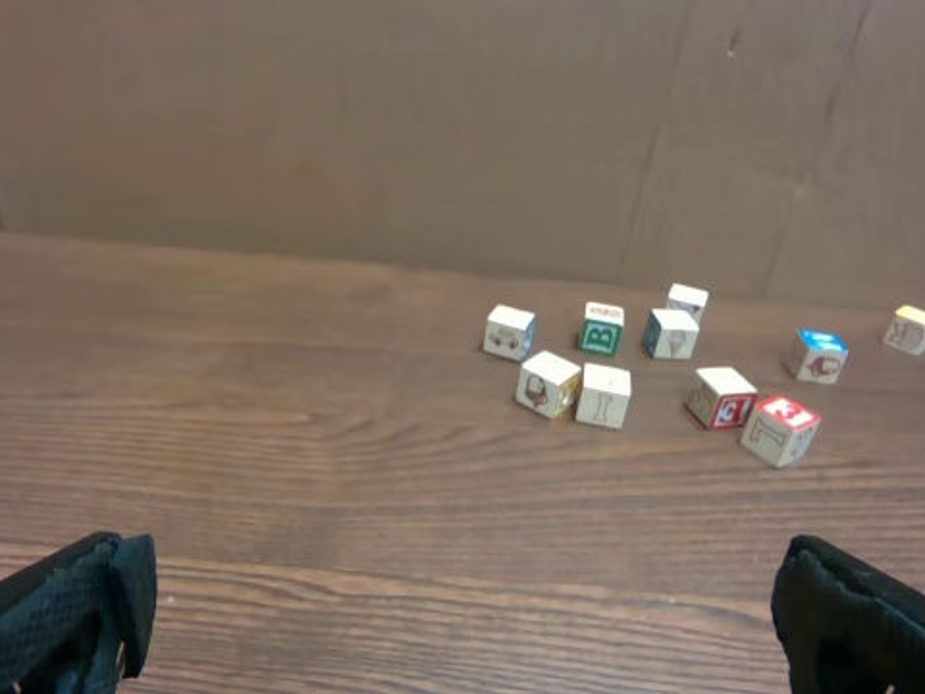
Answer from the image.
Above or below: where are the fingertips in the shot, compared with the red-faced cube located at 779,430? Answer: Below
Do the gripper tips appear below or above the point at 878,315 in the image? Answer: Below
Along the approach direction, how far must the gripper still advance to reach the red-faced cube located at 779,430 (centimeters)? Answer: About 25.7 cm
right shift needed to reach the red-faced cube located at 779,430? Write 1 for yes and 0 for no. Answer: 1
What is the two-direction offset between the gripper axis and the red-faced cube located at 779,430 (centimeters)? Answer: 21.1 cm to the right, then 14.5 cm down
